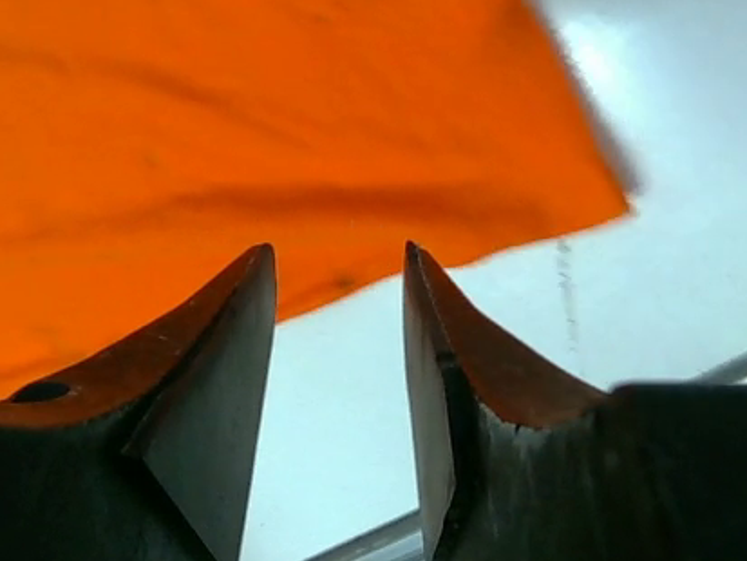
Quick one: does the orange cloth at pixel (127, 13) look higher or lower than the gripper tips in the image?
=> higher
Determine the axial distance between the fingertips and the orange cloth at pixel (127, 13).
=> around 4.1 in
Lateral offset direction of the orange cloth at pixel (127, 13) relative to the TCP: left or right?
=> left
